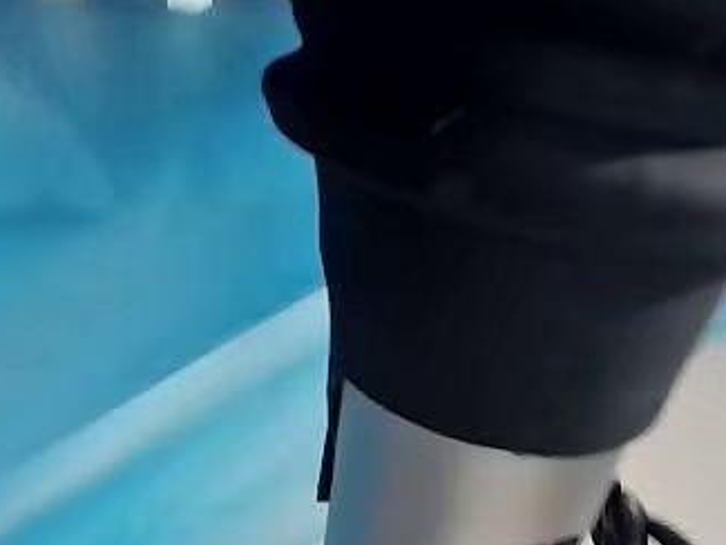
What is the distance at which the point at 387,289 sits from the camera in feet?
0.299

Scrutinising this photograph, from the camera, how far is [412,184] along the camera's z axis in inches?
2.74

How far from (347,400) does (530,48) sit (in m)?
0.063

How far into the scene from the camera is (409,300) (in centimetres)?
9.0

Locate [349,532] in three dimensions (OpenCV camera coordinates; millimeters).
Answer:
(-3, 45, 120)

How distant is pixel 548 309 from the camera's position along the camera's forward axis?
0.084 meters

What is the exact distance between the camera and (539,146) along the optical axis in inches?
2.53

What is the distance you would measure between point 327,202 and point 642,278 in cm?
3.7

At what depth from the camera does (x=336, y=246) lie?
9.3 cm

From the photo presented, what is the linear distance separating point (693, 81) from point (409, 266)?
0.037m

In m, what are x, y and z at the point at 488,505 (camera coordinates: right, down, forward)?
(0.018, 0.034, 0.106)

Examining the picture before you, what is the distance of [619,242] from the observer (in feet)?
0.237

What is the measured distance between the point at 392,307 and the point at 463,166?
1.23 inches

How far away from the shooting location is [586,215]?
68 mm

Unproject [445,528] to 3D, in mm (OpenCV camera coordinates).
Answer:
(12, 39, 110)

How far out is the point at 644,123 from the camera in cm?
6.4

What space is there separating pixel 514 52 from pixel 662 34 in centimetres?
1.1
